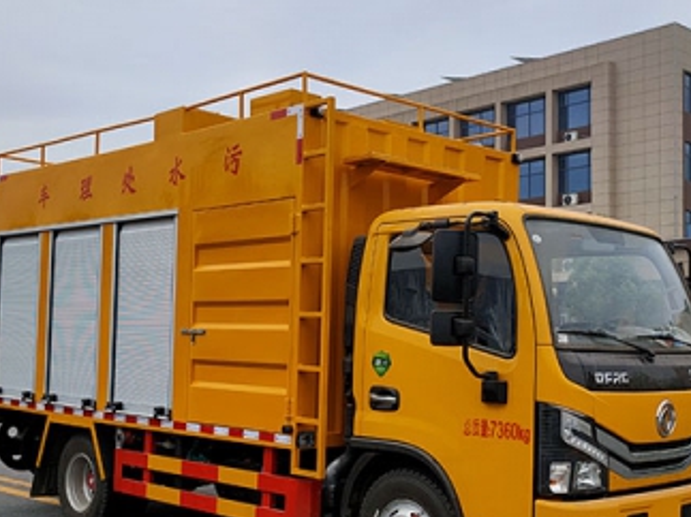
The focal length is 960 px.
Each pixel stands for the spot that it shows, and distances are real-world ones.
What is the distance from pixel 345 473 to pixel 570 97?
157 ft

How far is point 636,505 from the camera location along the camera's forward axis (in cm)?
502

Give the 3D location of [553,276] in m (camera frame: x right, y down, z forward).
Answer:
(1.14, 0.10, 5.28)

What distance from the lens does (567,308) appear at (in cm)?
522

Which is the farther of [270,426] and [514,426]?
[270,426]

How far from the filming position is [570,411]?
4.91 meters

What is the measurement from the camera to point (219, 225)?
677 centimetres

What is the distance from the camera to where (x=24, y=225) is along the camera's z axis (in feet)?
29.2

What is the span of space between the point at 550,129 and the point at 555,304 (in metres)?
48.0

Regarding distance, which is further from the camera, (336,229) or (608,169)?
(608,169)

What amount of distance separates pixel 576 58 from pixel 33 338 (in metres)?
46.0

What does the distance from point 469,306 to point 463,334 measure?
0.16 meters

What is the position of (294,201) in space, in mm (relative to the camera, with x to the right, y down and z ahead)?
(-331, -364, 6212)

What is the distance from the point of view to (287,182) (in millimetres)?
6278

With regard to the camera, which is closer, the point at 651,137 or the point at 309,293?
the point at 309,293

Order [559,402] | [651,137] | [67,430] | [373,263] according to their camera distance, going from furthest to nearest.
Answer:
[651,137] → [67,430] → [373,263] → [559,402]

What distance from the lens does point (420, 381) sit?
18.1ft

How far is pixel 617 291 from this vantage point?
5.59 meters

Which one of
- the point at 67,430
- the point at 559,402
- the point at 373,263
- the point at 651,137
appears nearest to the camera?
the point at 559,402

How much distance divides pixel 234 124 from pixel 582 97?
46303 mm

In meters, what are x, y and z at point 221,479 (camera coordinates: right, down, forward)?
(-0.85, 1.52, 6.54)

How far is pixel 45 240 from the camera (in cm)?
858

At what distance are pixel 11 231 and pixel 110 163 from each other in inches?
69.5
